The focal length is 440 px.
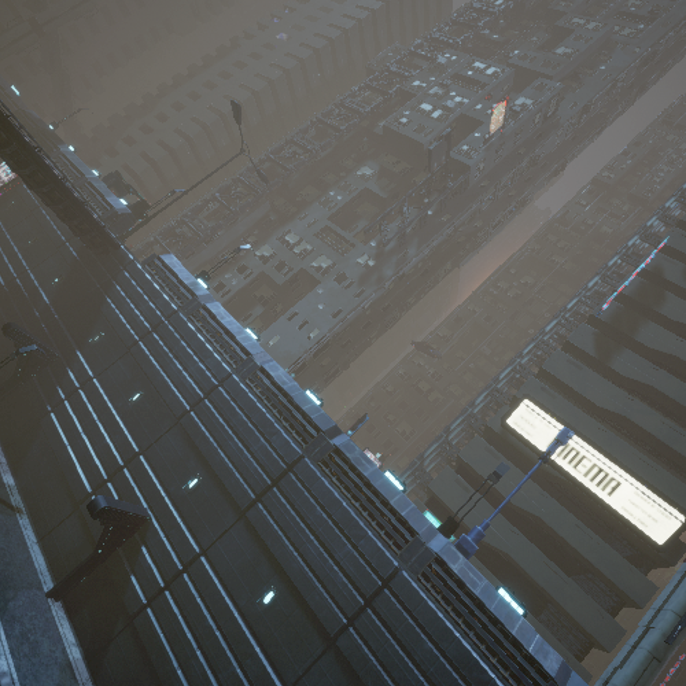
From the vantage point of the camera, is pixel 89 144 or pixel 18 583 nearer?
pixel 18 583

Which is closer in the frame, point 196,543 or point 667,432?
point 196,543

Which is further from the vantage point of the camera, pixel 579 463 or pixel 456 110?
pixel 456 110

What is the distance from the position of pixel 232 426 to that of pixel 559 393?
24.1 metres

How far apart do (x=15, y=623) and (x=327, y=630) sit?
11631 mm

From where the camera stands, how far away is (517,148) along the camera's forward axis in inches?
1862

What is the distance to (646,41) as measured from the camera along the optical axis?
52247 mm

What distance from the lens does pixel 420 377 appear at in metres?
61.9

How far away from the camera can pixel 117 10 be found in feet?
221

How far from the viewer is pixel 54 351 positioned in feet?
81.5

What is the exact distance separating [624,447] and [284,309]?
102 feet

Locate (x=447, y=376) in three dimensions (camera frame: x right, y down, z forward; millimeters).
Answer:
(14386, 4514, 62918)

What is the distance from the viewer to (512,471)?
98.4 feet

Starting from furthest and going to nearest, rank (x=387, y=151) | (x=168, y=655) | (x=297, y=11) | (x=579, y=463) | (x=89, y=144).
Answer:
(x=297, y=11) → (x=89, y=144) → (x=387, y=151) → (x=579, y=463) → (x=168, y=655)

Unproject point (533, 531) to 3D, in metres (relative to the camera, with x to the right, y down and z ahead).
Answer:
(11.87, 11.83, 29.47)

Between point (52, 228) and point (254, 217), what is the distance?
68.8 ft

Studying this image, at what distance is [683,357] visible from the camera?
105ft

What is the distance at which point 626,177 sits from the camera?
245 ft

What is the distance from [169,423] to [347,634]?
12551 mm

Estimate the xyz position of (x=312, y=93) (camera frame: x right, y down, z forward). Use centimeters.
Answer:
(-515, -4029, 6845)

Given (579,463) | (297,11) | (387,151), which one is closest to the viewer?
(579,463)

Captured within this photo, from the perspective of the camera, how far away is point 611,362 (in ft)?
106

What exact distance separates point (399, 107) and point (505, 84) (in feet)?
38.8
